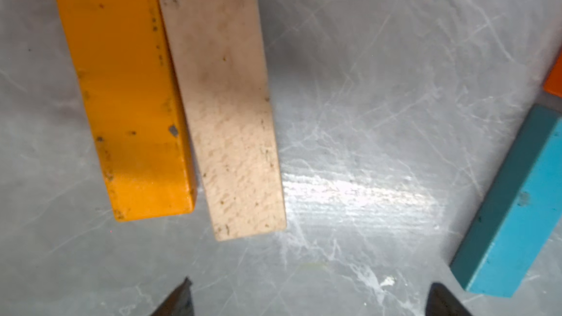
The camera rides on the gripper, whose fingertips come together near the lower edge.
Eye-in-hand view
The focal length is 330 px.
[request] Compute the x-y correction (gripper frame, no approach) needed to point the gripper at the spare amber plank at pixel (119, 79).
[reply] It's 0.061 meters left and 0.051 meters up.
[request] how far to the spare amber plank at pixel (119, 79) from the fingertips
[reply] Something like 0.088 meters.
